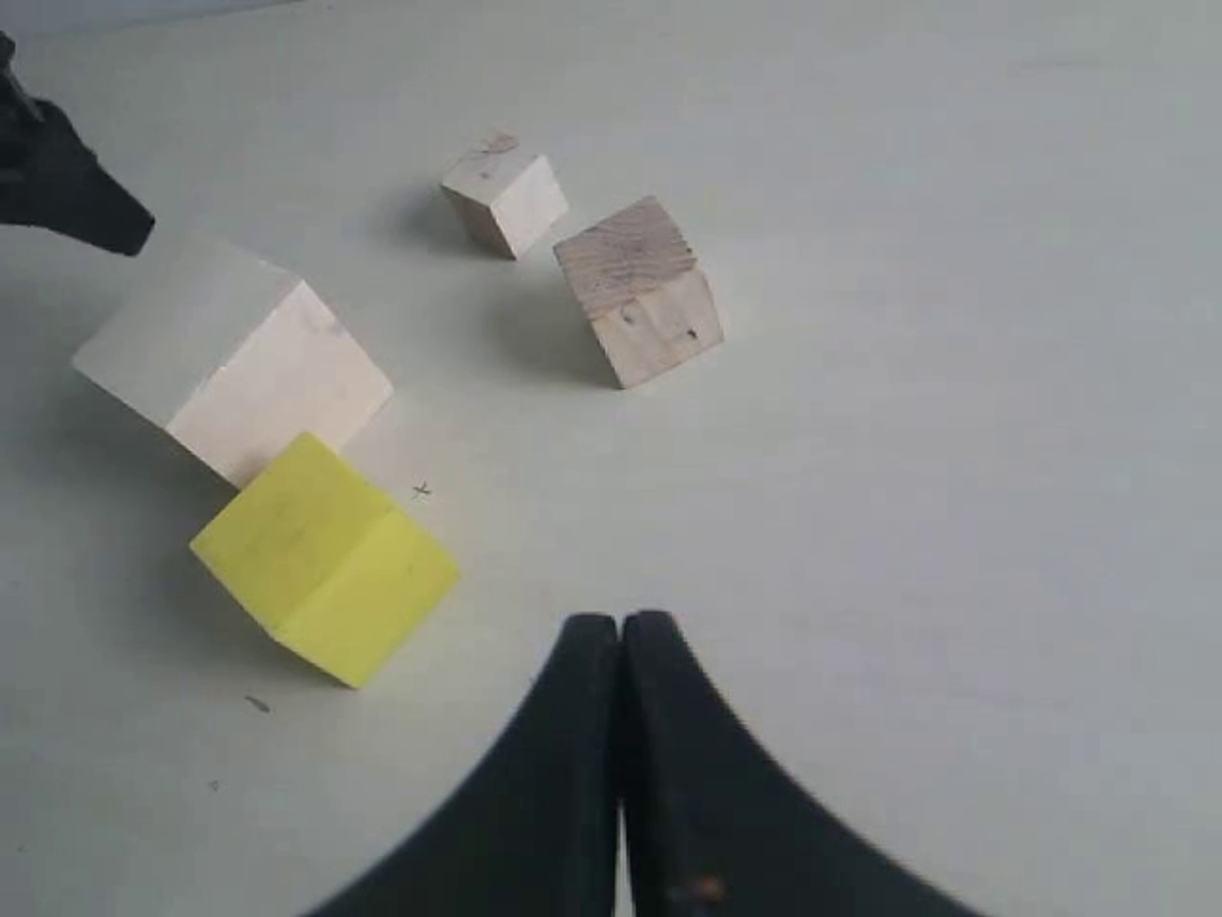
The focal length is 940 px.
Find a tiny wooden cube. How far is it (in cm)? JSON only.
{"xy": [634, 276], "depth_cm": 37.2}
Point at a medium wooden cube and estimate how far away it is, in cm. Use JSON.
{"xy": [226, 352], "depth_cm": 36.8}
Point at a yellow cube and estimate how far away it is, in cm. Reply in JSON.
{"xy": [316, 553], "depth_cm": 32.8}
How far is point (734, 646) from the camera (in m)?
0.332
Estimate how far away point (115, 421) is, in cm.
49.5
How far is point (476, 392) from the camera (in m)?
0.434
